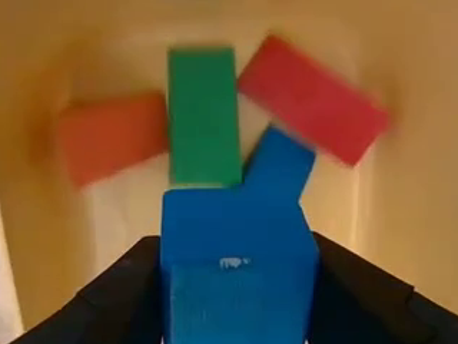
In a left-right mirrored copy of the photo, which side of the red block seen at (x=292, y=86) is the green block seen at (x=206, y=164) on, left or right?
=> Right
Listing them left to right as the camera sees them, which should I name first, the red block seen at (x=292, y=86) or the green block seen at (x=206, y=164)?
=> The green block
